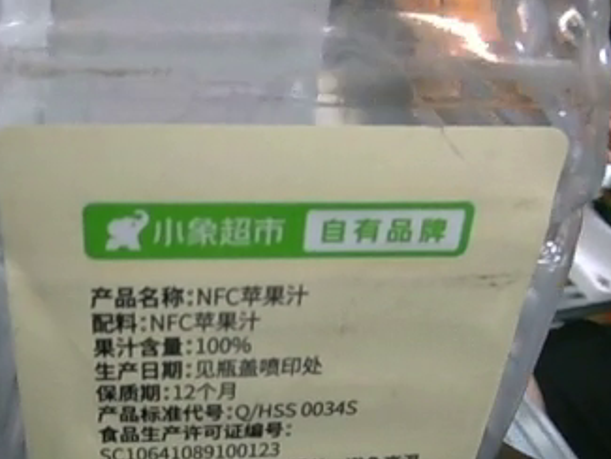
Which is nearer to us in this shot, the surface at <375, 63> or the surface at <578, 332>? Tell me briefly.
Should be the surface at <375, 63>.
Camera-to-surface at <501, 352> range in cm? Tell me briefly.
Around 8.8 cm.
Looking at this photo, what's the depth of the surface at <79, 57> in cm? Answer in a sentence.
Its depth is about 7.0 cm.
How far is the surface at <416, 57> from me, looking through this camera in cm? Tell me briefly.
7.7 cm.
